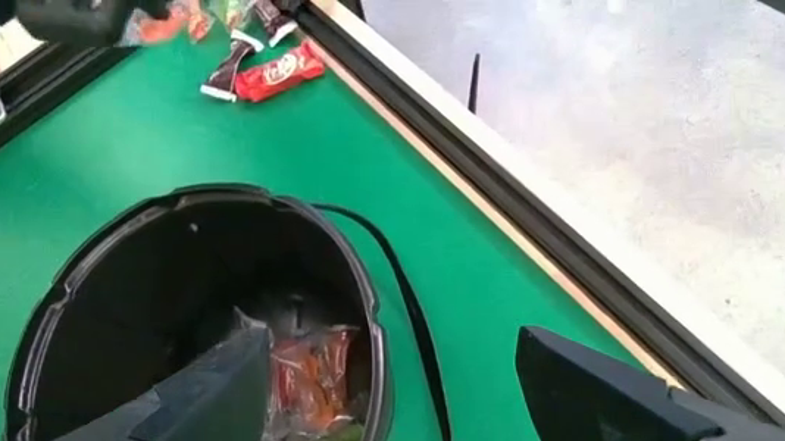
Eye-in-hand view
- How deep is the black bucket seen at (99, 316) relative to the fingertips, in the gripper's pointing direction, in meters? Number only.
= 0.136
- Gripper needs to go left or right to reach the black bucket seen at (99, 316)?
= left
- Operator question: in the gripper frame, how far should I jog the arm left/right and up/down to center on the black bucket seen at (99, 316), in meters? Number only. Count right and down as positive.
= -0.150, 0.061
